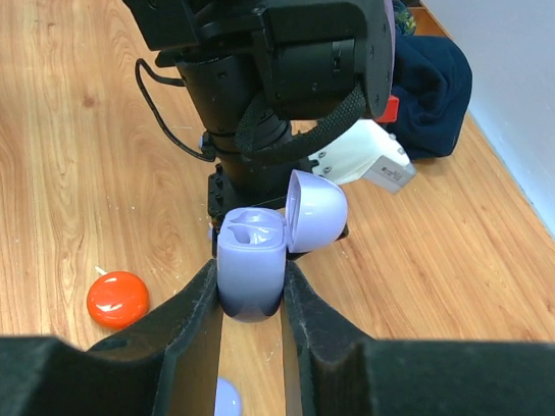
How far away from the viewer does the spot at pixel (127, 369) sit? Around 4.4 centimetres.
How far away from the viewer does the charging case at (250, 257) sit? Around 10.8 centimetres.
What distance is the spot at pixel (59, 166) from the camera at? Around 38.7 centimetres.
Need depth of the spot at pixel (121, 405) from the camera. Around 5.0 centimetres.
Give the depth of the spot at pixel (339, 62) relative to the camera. Around 20.1 centimetres.
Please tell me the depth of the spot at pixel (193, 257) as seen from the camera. Around 38.4 centimetres.
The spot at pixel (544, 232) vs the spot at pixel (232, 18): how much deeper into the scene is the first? Around 38.3 centimetres.
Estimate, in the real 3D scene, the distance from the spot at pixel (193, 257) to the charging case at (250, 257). Around 28.8 centimetres.
